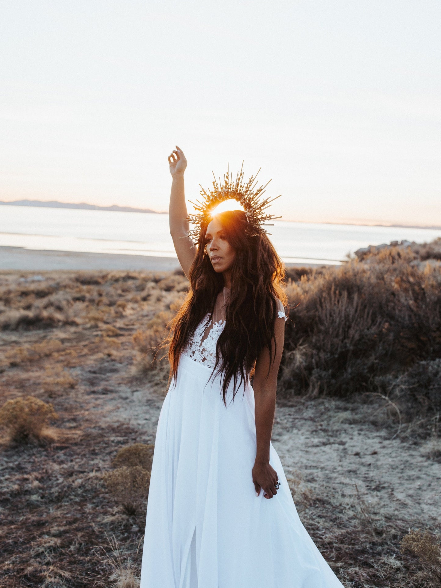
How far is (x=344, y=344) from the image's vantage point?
633 centimetres

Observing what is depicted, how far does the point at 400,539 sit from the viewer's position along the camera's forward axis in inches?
129

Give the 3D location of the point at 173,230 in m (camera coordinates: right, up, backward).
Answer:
(-0.25, 0.34, -2.48)

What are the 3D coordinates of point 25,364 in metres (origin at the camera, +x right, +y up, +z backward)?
(-3.55, -1.28, -8.49)

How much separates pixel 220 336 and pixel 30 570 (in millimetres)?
2277

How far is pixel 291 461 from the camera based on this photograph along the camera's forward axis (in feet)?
15.1

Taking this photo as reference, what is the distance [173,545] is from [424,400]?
162 inches

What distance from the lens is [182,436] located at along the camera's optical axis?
2.07 meters

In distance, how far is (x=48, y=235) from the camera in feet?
260

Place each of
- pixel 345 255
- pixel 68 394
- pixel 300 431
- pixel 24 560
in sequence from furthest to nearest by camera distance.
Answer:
pixel 345 255
pixel 68 394
pixel 300 431
pixel 24 560

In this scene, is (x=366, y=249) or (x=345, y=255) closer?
(x=345, y=255)

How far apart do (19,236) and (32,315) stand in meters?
66.9

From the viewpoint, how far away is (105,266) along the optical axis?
35.6m

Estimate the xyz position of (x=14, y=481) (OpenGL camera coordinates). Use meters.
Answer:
(-1.88, -1.71, -4.26)

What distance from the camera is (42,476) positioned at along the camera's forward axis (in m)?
4.37

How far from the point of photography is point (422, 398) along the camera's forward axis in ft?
17.5

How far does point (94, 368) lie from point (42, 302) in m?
7.38

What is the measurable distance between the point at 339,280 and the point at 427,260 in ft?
31.5

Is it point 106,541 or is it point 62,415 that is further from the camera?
point 62,415

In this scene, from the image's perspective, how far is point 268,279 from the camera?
2.00m

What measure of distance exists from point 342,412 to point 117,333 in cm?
641

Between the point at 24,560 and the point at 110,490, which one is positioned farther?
the point at 110,490

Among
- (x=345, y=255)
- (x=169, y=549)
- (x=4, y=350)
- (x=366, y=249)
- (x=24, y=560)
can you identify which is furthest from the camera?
(x=366, y=249)
